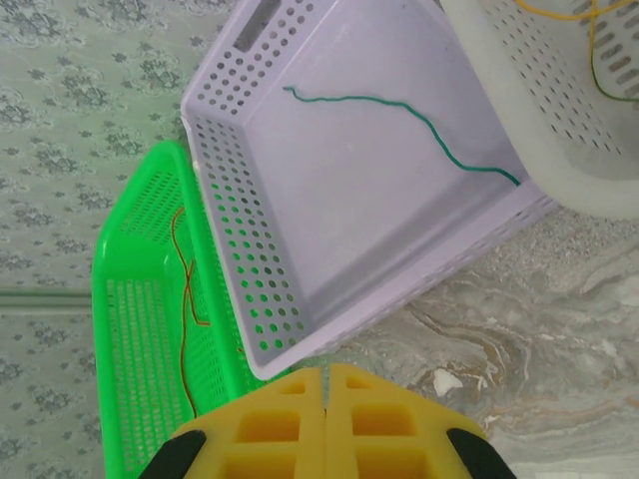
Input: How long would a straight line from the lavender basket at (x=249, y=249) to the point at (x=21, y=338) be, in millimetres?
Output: 536
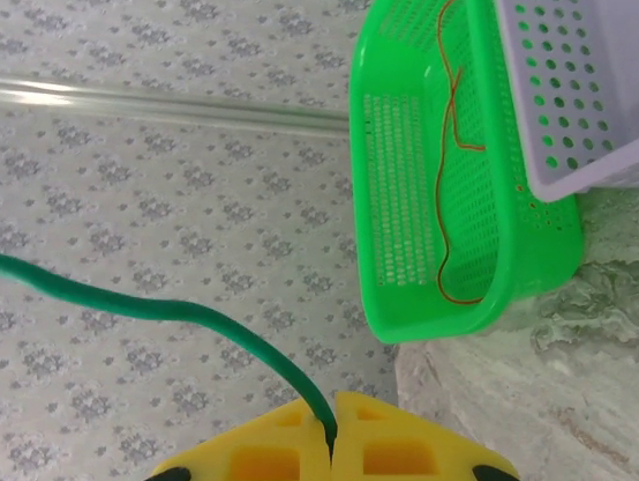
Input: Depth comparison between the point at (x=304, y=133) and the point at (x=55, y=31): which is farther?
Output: point at (x=304, y=133)
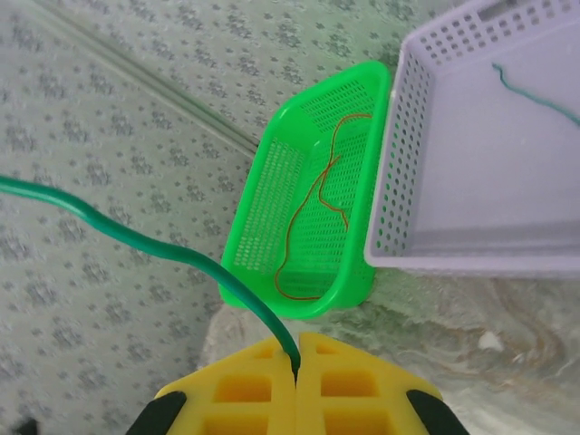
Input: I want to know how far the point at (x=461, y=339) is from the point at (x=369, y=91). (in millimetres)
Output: 367
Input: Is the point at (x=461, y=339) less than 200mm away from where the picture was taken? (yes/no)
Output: no
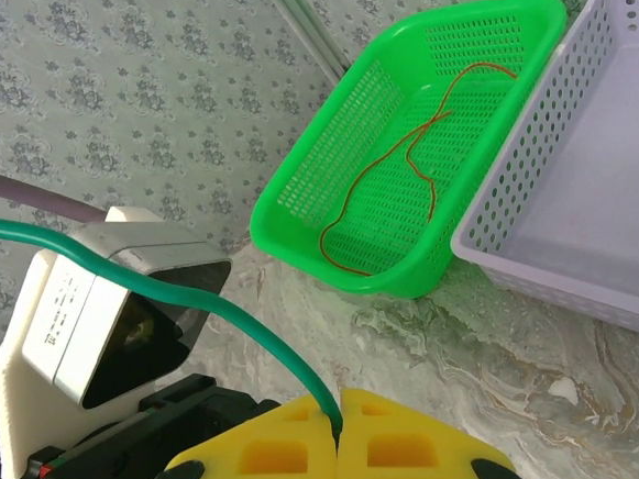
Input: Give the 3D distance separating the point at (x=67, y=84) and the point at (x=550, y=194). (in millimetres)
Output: 608
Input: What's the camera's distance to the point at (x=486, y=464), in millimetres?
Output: 60
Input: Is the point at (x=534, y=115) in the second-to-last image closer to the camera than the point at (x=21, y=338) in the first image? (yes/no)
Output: yes
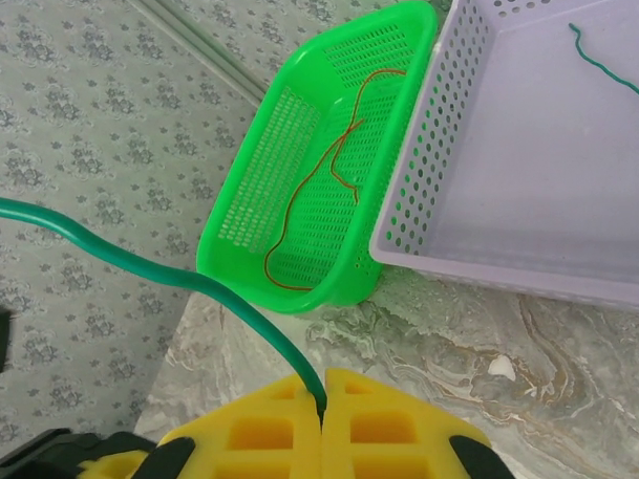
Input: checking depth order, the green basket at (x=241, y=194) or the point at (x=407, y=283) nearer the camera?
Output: point at (x=407, y=283)
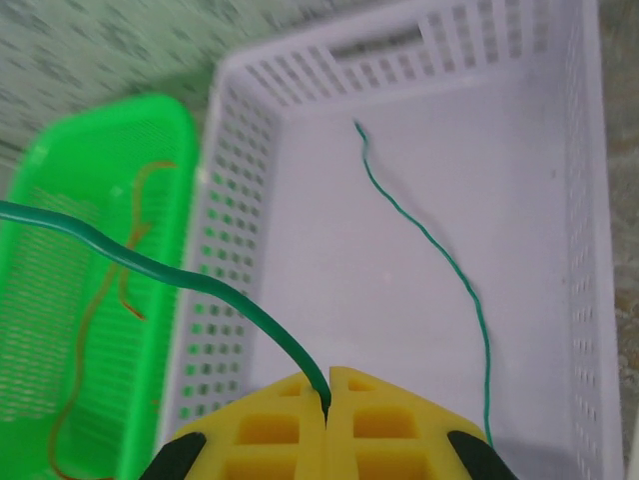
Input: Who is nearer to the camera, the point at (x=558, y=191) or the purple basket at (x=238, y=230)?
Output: point at (x=558, y=191)
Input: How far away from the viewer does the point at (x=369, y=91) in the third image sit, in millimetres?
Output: 535
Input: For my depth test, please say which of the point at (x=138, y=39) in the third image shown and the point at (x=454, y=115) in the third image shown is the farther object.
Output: point at (x=138, y=39) in the third image shown
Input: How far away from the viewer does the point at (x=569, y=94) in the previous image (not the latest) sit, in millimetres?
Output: 383
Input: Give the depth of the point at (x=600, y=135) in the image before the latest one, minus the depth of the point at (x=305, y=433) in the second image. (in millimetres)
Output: 276
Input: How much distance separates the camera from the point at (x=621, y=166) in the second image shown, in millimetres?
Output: 215
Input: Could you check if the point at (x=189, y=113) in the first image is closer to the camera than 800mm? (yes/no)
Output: yes
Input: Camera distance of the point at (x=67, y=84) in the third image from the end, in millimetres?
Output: 580
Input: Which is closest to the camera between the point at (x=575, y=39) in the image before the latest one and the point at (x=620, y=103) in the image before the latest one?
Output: point at (x=620, y=103) in the image before the latest one
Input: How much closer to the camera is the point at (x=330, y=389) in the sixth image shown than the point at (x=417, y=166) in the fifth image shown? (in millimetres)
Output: 316
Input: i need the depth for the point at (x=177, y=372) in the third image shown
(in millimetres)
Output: 723
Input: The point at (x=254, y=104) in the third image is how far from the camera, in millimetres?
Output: 779
